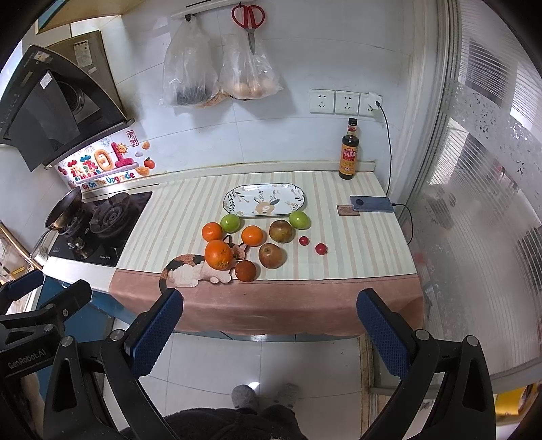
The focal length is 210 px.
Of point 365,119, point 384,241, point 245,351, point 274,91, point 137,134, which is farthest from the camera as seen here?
point 245,351

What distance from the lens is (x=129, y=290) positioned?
0.541 m

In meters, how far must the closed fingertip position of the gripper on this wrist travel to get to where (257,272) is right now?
0.437

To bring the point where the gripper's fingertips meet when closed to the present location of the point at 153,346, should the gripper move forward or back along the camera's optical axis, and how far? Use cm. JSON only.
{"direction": "back", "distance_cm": 5.6}

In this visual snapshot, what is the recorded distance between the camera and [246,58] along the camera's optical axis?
43.4cm

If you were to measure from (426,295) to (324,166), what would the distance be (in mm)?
633

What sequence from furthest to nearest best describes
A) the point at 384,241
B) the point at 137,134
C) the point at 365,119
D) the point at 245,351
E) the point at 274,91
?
the point at 245,351
the point at 137,134
the point at 365,119
the point at 384,241
the point at 274,91

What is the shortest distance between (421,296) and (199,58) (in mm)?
920

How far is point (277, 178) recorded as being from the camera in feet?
2.660

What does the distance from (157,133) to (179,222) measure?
15.26 inches

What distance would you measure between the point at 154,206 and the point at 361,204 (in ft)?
2.639

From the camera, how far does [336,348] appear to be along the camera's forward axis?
3.443 feet

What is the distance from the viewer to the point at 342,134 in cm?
69.9

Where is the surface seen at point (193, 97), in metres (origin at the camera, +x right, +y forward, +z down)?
(-0.227, 0.506, -0.398)

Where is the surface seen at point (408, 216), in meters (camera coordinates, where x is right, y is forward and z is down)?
(0.555, 0.710, -0.058)

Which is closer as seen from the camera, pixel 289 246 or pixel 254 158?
pixel 289 246

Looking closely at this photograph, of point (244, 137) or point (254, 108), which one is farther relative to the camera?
point (244, 137)

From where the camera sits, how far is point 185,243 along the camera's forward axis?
0.644 metres

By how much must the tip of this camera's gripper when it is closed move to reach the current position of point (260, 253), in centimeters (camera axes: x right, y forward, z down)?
(-2.5, 41.3, 2.2)

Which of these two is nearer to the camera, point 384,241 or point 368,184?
point 384,241

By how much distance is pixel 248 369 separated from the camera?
1009 millimetres

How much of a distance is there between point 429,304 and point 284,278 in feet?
1.673

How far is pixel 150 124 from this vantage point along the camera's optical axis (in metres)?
0.662

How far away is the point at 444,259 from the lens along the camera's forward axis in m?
0.472

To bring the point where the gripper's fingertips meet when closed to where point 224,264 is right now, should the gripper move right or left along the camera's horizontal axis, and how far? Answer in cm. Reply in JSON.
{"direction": "left", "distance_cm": 12.0}

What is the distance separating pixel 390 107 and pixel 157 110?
0.865 metres

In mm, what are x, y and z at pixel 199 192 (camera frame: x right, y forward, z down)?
(-286, 808, -155)
